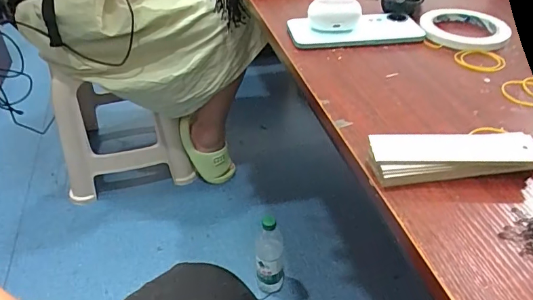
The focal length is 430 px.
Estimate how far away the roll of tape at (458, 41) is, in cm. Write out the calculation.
Edges: (419, 23), (510, 37)
Real size ~ 11.6 cm
Size in the image = sqrt((510 - 419)**2 + (37 - 23)**2) = 92 px
Distance = focal length * real size / size in the image = 430 * 11.6 / 92 = 54.2 cm
